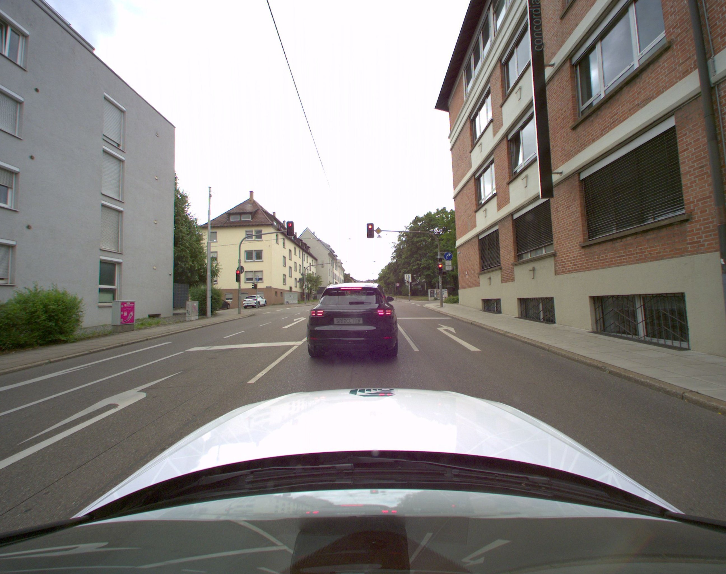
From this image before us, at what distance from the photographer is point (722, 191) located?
4937 millimetres

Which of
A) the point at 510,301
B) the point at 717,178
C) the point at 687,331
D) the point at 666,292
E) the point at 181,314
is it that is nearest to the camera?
the point at 717,178

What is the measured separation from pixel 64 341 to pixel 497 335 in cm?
1442

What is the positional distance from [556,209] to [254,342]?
35.4 ft

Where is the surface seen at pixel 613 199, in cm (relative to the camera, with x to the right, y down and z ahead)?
(657, -226, 726)

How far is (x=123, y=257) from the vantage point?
14.4 meters

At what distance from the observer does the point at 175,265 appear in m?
20.7

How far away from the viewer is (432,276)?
40.9m

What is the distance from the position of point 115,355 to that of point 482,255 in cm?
1650

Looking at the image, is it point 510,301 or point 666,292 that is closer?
point 666,292

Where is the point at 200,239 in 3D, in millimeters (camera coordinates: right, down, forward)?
(-13140, -3564, 21265)

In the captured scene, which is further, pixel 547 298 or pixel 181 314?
pixel 181 314

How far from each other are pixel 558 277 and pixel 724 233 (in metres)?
4.38

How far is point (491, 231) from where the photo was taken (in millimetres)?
14463

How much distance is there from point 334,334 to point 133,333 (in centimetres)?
1052

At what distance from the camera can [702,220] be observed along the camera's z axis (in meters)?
5.28

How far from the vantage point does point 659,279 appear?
605cm

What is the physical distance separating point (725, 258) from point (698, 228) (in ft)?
2.56

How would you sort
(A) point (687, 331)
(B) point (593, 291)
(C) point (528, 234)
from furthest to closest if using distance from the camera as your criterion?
1. (C) point (528, 234)
2. (B) point (593, 291)
3. (A) point (687, 331)

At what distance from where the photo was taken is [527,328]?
8.94 m

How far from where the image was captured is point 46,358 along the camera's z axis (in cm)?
717

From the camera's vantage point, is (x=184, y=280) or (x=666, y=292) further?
(x=184, y=280)

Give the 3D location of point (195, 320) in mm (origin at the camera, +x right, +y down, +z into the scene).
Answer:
(-9929, 1988, 15625)
